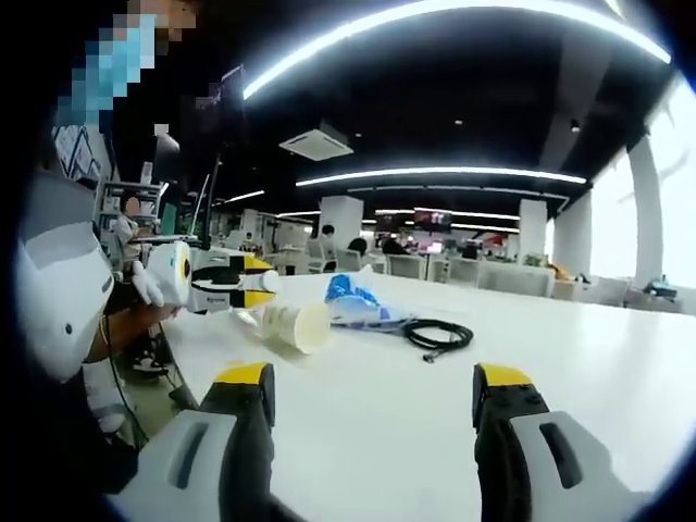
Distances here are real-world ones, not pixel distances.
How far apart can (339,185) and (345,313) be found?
5078mm

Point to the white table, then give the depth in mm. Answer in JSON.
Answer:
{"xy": [435, 402], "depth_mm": 211}

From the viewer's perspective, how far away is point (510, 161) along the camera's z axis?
352.1cm

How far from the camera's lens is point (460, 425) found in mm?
168

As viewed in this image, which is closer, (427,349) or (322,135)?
(427,349)

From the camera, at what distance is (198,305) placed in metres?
0.249

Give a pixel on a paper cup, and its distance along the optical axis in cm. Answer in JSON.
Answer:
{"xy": [291, 324], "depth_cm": 30.1}

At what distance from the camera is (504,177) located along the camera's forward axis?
4058 millimetres

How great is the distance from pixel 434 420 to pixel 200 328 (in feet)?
1.228

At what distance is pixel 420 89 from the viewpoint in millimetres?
2279

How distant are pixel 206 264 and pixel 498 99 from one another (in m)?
3.404

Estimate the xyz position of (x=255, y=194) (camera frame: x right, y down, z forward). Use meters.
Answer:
(-2.644, -1.654, 4.830)

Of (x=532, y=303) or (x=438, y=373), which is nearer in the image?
(x=438, y=373)

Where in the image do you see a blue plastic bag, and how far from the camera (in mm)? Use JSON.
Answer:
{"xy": [355, 299], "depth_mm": 422}

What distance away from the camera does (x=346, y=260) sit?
312.5 centimetres

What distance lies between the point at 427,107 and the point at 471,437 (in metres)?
3.486

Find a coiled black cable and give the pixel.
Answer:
[435, 335]

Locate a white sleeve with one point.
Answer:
(60,293)

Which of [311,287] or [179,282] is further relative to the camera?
[311,287]

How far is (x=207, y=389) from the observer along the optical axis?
172 millimetres

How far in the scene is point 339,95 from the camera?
249.3cm

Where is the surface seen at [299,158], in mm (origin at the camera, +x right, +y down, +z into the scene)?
(-1421, -2228, 4362)
